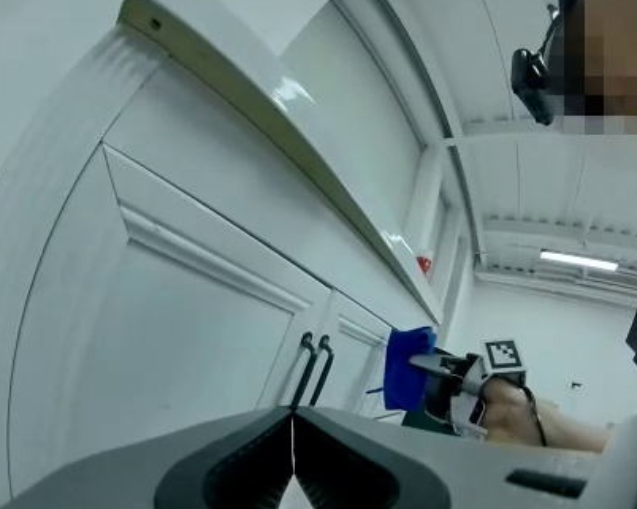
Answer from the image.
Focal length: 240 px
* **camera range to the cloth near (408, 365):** 40 cm
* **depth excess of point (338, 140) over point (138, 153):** 12 cm
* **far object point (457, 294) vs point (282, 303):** point (457, 294)
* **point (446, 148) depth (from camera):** 235 cm
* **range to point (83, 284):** 12 cm
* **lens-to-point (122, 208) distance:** 14 cm
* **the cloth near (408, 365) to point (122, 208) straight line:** 46 cm
